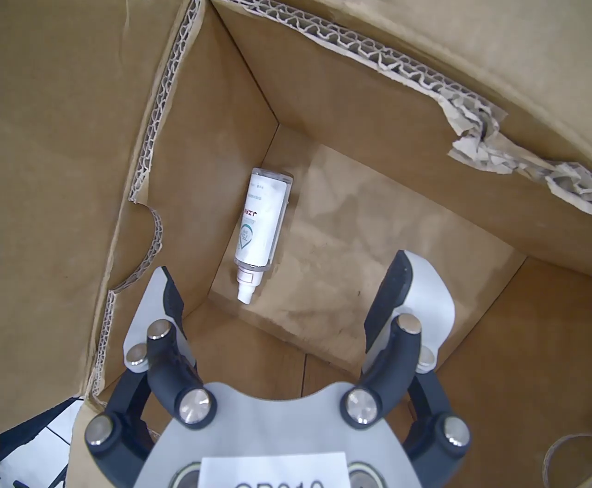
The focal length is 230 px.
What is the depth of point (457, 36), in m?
0.06
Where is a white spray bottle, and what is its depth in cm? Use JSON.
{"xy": [260, 228], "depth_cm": 20.8}
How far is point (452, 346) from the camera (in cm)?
23.9
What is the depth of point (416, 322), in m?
0.07
